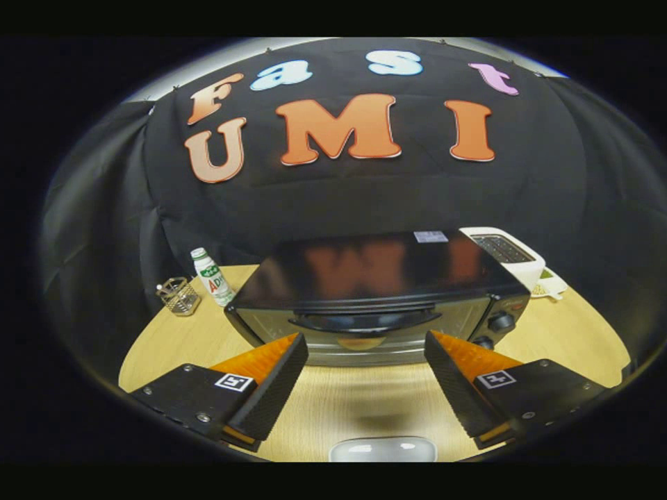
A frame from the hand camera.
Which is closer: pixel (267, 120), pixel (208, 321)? pixel (208, 321)
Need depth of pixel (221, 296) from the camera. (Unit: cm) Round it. ~55 cm
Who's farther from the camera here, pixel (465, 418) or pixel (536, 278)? pixel (536, 278)
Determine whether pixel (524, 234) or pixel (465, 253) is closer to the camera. pixel (465, 253)
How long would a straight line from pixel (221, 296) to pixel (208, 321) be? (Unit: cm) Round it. ~9 cm
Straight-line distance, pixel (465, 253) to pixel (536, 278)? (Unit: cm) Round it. ~17 cm
